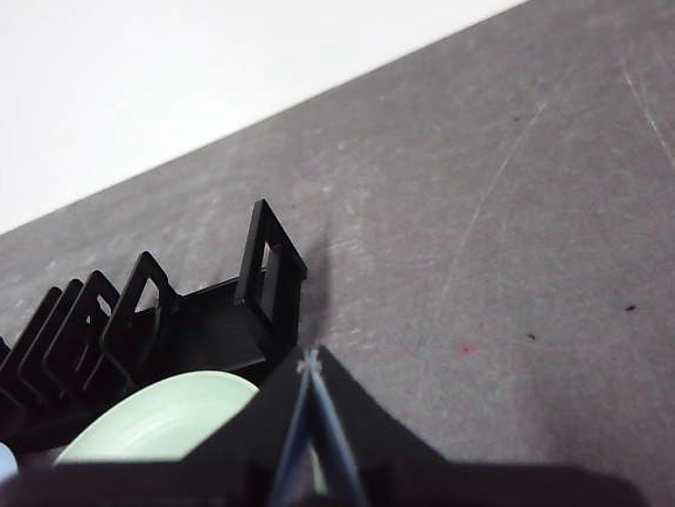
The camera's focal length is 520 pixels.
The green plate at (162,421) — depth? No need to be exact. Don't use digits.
Thirteen inches.
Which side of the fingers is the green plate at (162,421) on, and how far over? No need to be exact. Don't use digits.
Left: four inches.
